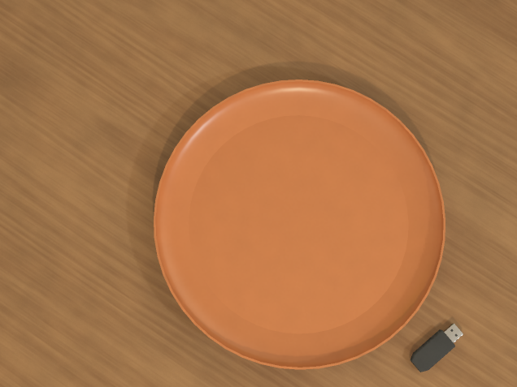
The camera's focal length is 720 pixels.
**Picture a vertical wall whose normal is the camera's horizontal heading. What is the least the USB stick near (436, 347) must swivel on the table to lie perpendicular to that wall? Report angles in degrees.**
around 49°

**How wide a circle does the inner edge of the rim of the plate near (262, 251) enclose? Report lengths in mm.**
around 245 millimetres

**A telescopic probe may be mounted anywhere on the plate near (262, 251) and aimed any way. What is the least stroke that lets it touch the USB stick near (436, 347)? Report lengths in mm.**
around 27 millimetres

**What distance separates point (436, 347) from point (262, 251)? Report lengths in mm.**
around 167 millimetres

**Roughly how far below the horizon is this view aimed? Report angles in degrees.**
around 81°

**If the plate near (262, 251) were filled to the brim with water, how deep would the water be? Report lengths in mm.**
around 15 millimetres

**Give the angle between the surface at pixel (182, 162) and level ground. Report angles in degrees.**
around 25°

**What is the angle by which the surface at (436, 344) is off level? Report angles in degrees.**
around 0°

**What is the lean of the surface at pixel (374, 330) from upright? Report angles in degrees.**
around 67°

